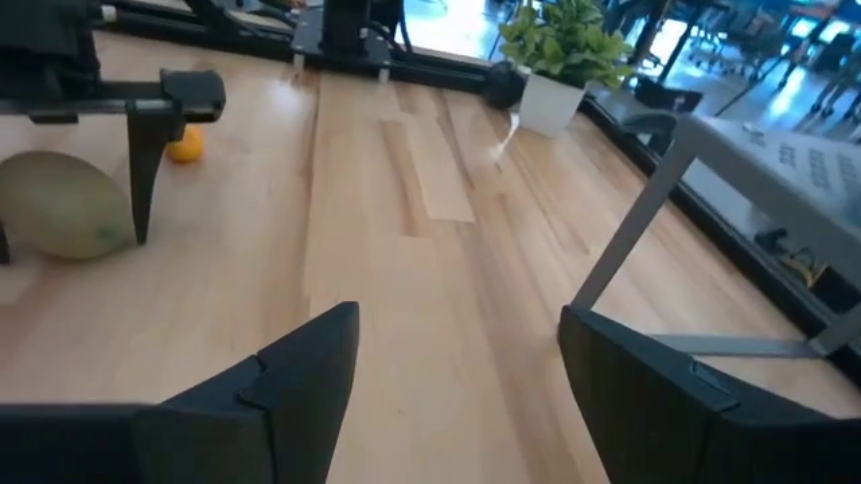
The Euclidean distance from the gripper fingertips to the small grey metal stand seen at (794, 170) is 0.14 metres.
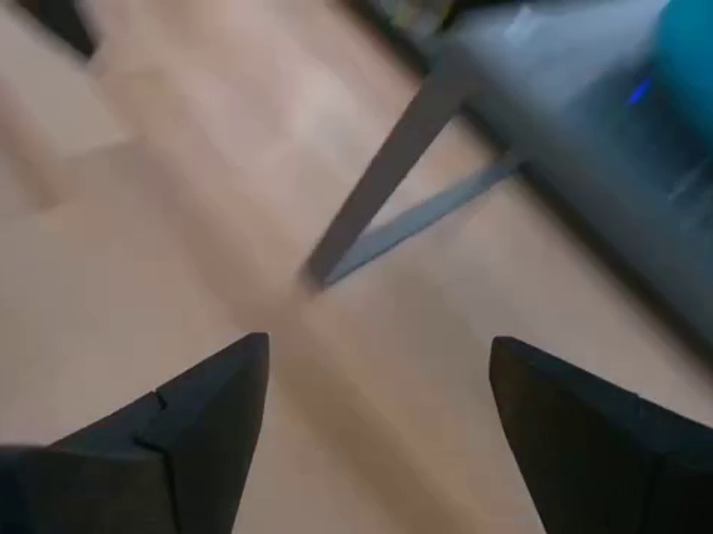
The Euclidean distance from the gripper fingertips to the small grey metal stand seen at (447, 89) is 0.09 metres.
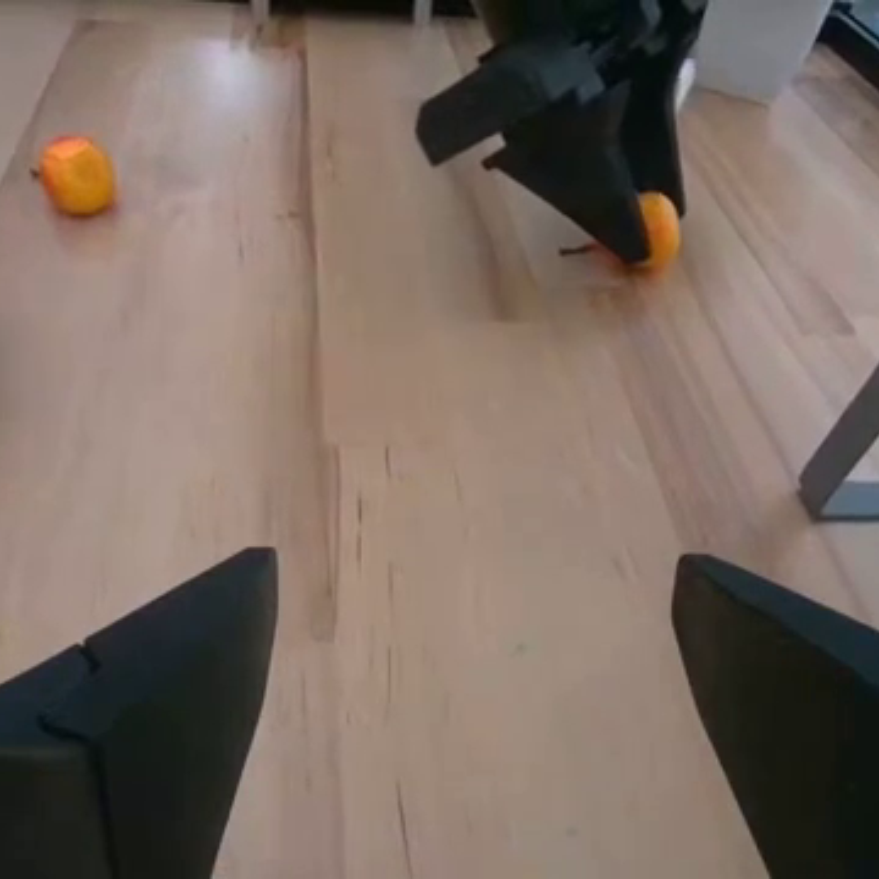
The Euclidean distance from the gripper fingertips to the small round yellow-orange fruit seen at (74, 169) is 0.30 metres.
